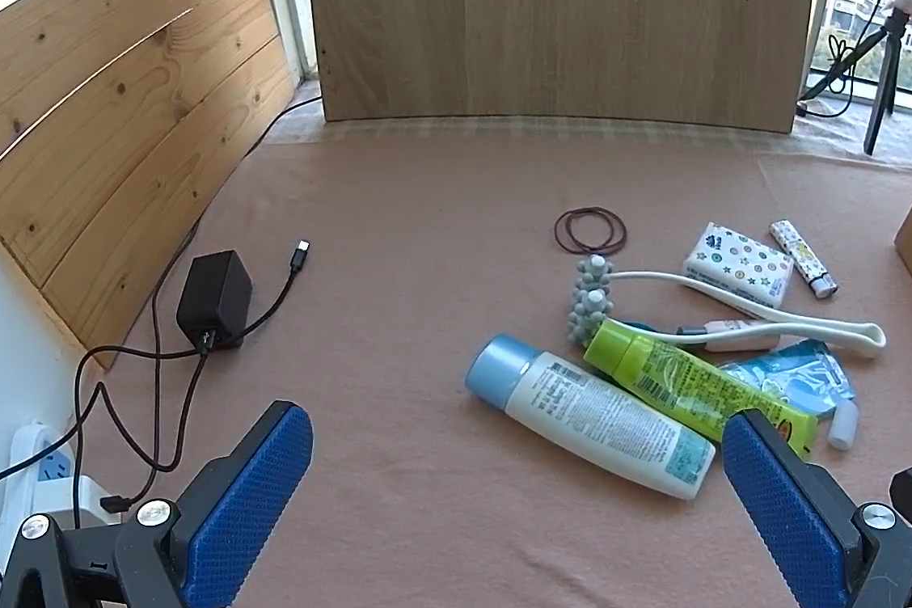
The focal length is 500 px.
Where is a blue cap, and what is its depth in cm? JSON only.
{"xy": [504, 360], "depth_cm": 27.6}
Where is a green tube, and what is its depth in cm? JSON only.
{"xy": [674, 382], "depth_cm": 26.8}
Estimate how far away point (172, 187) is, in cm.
37.7
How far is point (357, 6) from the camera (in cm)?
46.5
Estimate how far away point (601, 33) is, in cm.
47.5
